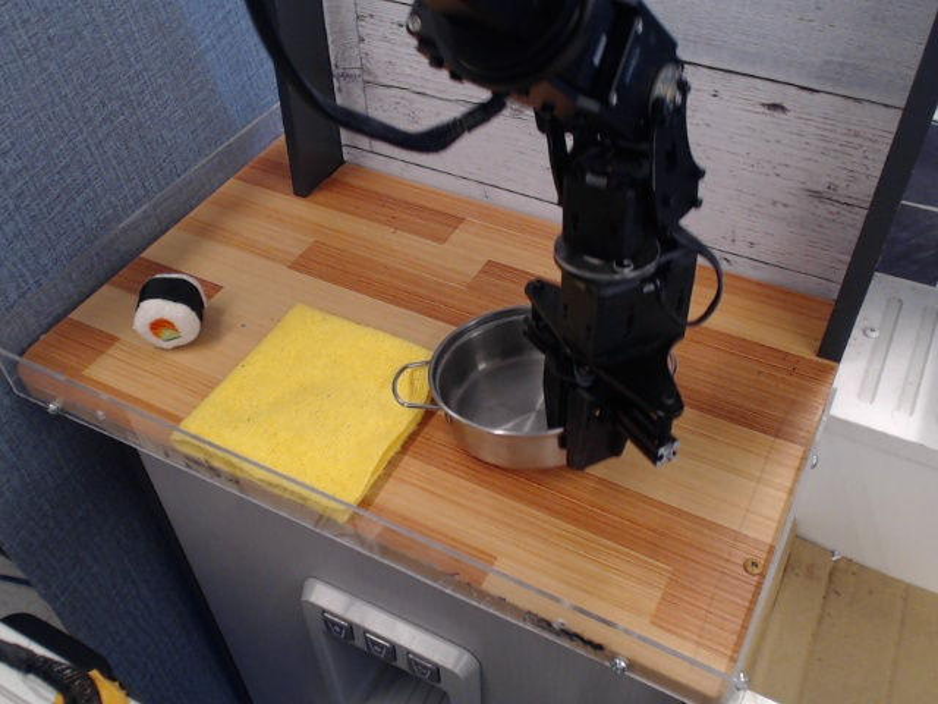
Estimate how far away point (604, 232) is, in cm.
32.7
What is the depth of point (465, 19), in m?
0.228
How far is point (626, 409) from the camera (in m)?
0.361
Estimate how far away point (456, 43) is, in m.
0.238
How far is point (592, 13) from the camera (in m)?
0.229
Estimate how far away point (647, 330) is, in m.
0.360
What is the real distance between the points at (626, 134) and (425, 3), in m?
0.088
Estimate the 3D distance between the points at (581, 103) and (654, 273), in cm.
9.7
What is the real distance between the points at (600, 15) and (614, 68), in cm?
1.7
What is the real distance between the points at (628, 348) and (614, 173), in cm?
7.7
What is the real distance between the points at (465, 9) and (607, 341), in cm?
16.8
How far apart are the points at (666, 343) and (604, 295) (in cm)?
4.4
